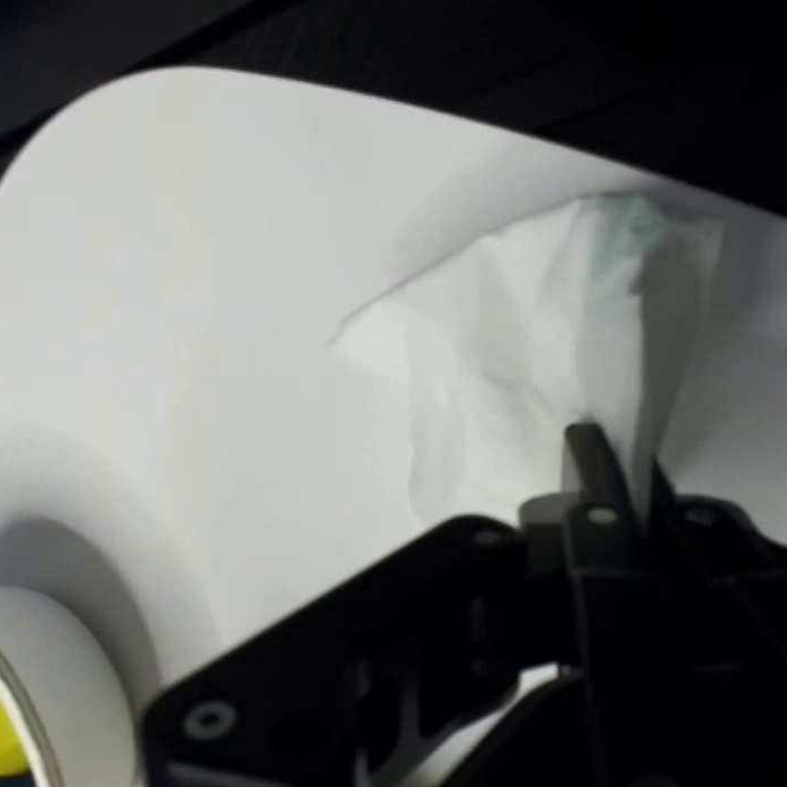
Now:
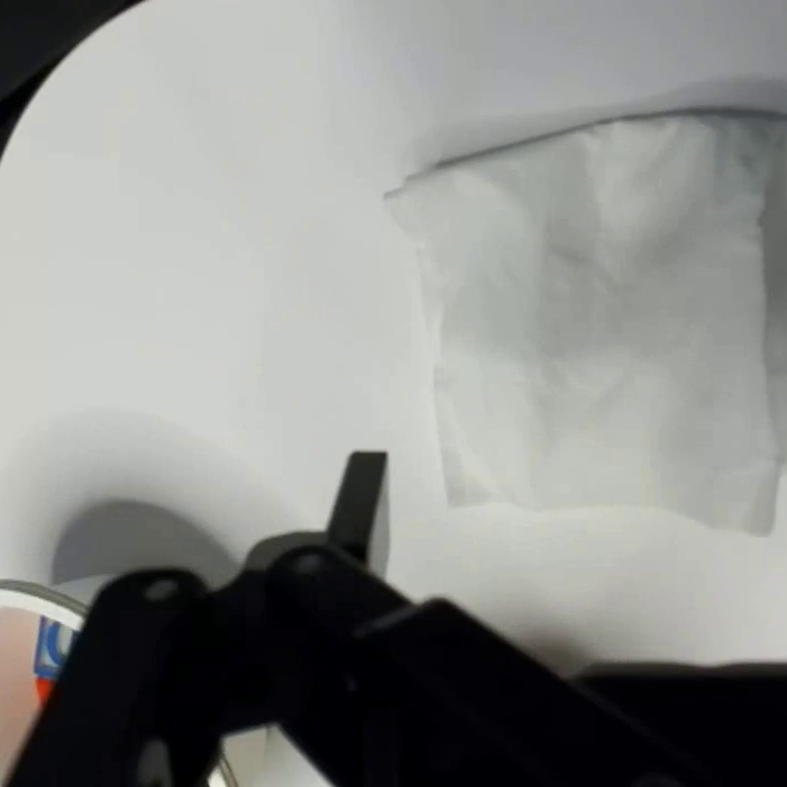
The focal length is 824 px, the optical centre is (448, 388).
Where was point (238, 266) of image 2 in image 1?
[180, 325]
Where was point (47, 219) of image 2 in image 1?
[29, 245]
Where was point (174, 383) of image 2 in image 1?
[109, 420]
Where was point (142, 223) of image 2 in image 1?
[105, 267]
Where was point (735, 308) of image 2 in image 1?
hidden
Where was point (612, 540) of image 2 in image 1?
hidden
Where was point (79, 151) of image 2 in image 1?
[64, 189]
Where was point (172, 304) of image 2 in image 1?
[119, 346]
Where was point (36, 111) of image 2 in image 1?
[36, 146]
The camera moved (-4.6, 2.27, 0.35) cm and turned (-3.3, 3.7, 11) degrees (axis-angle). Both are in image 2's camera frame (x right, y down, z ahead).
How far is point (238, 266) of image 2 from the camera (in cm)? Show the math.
In image 1: (180, 325)
Lens distortion: small
Corrected for the turn = (180, 325) rotated by (3.3, -3.7, -11) degrees = (107, 334)
Parallax in x = 107 - 238 = -131 px
Pixels from centre = 107 - 448 = -341 px
Depth = (focal length × move right - pixels from centre × move ahead) / parallax = (824 × (-4.6) - (-341) × 0.35) / (-131) = (-3790.4 - (-119.35)) / (-131) = -3671.05 / (-131) = 28.0 cm
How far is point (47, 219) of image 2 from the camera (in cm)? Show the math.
In image 1: (29, 245)
Lens distortion: small
Corrected for the turn = (29, 245) rotated by (3.3, -3.7, -11) degrees = (-70, 282)
Parallax in x = -70 - 47 = -117 px
Pixels from centre = -70 - 448 = -518 px
Depth = (focal length × move right - pixels from centre × move ahead) / parallax = (824 × (-4.6) - (-518) × 0.35) / (-117) = (-3790.4 - (-181.3)) / (-117) = -3609.1 / (-117) = 30.8 cm
